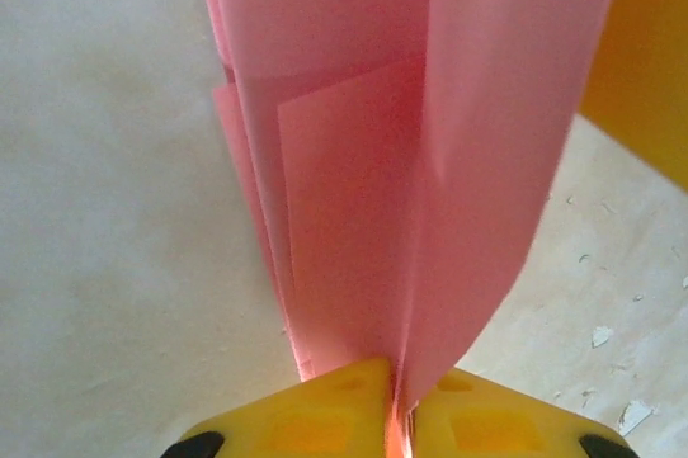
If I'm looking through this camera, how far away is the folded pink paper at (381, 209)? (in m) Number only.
0.085
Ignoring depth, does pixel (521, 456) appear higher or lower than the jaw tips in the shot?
lower
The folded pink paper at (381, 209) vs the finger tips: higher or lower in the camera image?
higher
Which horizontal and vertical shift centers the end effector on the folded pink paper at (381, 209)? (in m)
left: 0.004, up: 0.033
